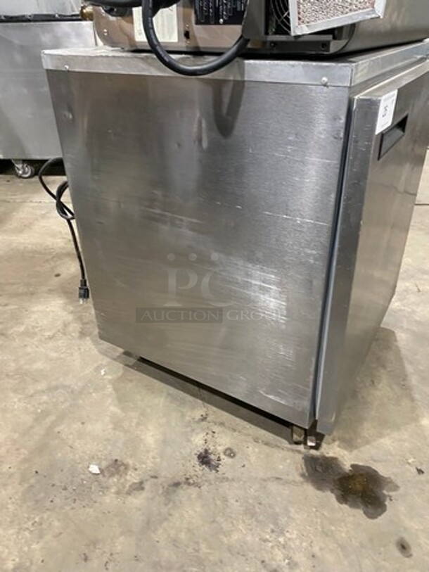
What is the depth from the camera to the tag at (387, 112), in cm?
65.9
